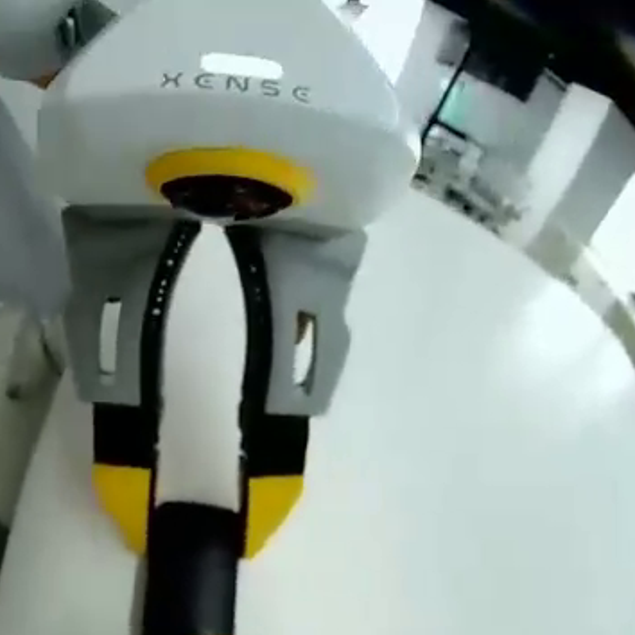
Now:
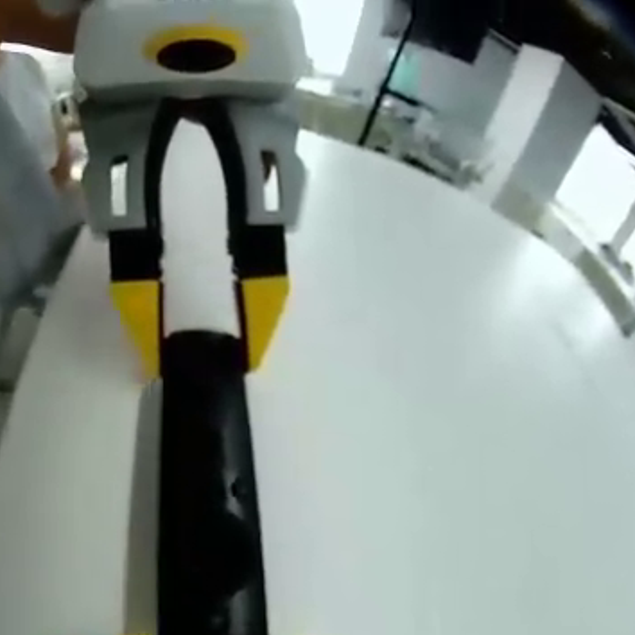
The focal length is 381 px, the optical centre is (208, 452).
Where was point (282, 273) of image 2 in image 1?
moved
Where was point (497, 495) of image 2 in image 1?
out of view
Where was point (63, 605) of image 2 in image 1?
out of view
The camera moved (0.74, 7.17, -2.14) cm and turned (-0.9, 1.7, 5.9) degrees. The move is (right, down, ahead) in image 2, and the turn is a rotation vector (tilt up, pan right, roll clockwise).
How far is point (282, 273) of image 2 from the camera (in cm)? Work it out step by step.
Match in image 1: it moved, so can't triangulate
Depth by eye ~ 14.7 cm
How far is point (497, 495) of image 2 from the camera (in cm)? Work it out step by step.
Match in image 1: out of view, so can't triangulate
Depth by eye ~ 19.0 cm
